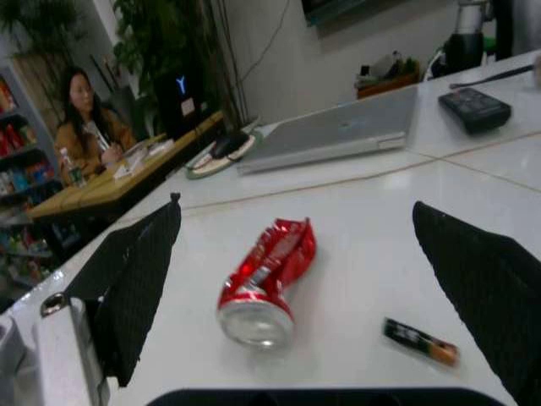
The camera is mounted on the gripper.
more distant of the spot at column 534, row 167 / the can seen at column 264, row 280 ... the spot at column 534, row 167
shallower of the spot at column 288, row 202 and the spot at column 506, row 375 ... the spot at column 506, row 375
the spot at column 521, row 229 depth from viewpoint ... 213 mm
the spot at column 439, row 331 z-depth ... 181 mm
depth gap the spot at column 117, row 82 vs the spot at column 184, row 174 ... 2477 mm
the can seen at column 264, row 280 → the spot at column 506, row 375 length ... 149 mm
